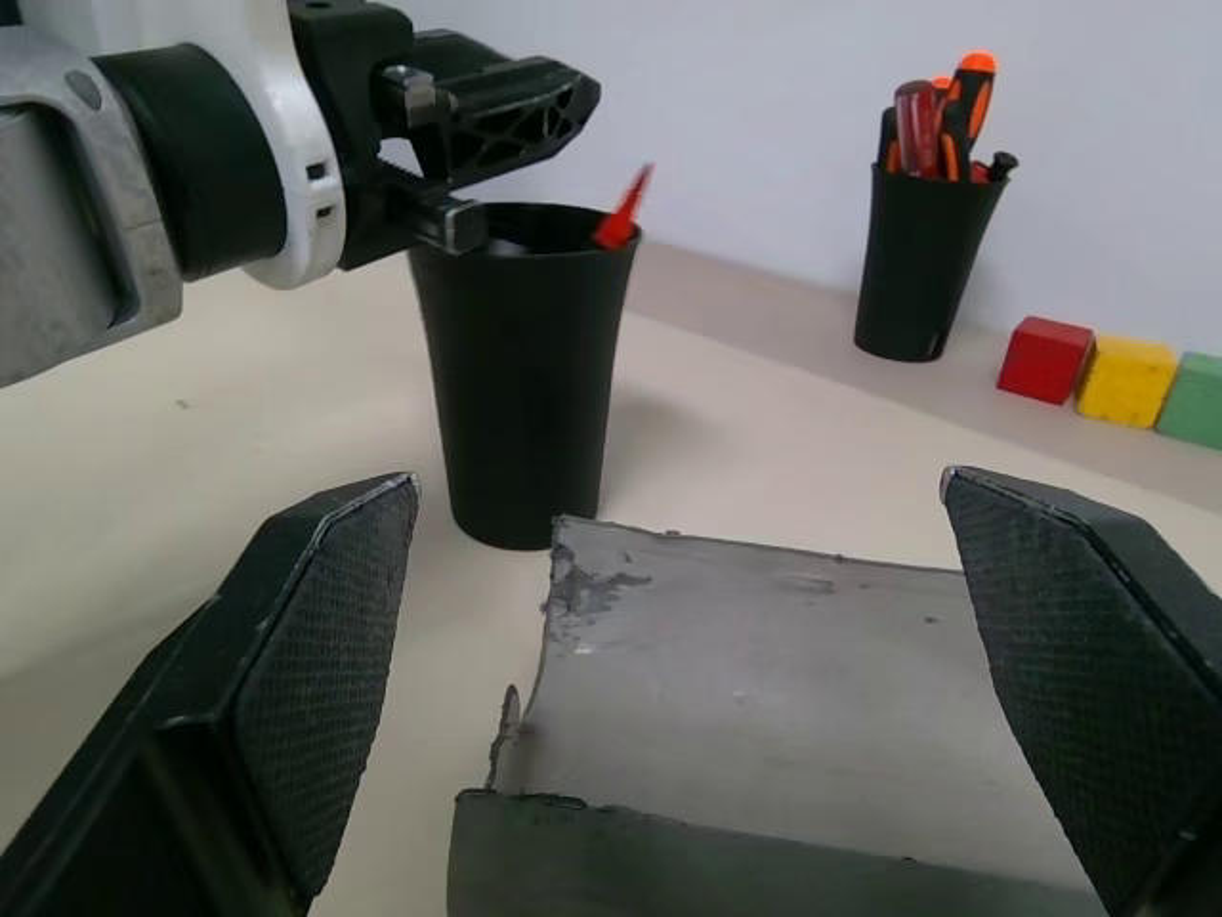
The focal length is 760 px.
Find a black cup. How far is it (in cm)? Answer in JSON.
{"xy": [518, 362], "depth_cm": 23.2}
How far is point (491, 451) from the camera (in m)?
0.257
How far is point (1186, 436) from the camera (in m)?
0.410
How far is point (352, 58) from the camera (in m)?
0.164
